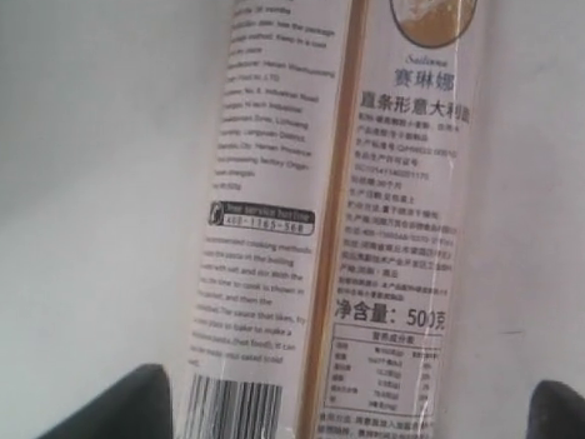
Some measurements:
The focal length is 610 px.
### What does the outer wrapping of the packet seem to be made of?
It seems to be made of thin, shiny plastic.

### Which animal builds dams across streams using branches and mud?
A beaver

### i need the depth for the spot at column 333, row 232
7.8 inches

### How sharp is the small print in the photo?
Rather blurry and hard to read

### How far to the side of the end effector does the spot at column 333, row 232 lie?
0.2 inches to the left

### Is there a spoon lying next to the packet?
No, there is no spoon next to the packet.

